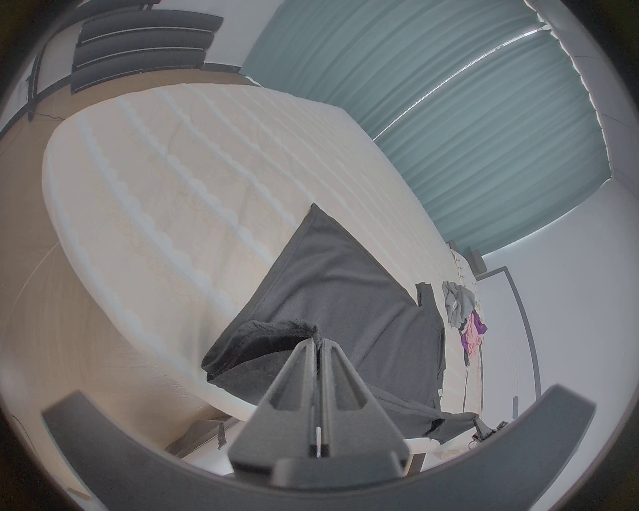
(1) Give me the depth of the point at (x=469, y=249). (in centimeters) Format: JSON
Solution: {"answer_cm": 159.7}
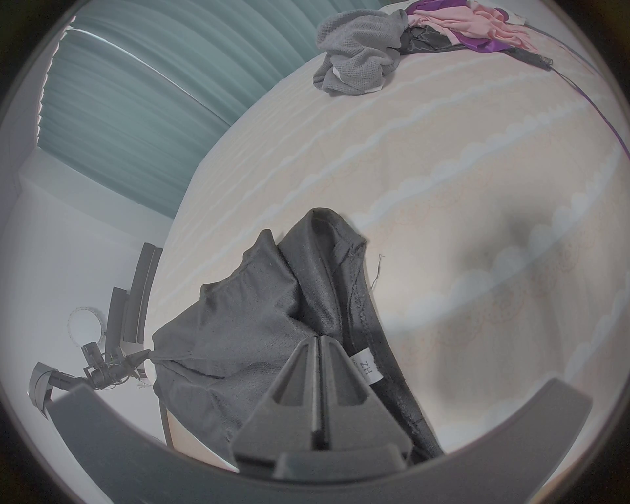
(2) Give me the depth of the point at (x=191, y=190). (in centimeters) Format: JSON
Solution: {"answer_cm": 76.5}
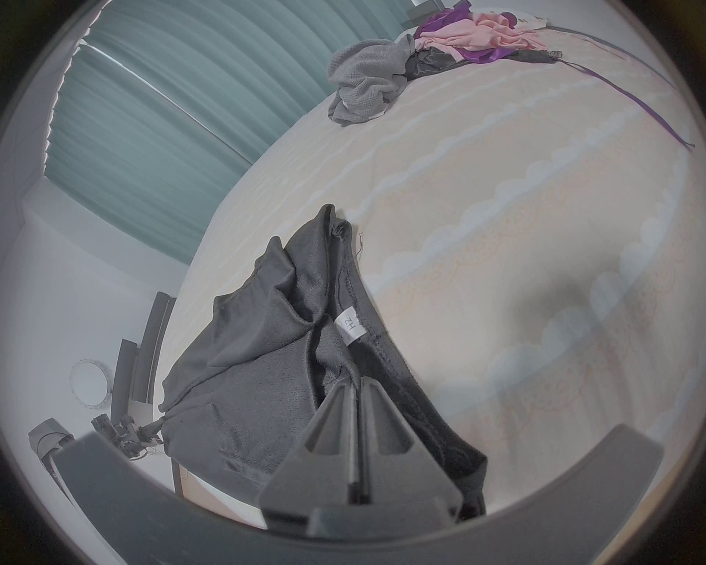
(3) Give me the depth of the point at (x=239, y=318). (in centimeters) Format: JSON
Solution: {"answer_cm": 17.8}
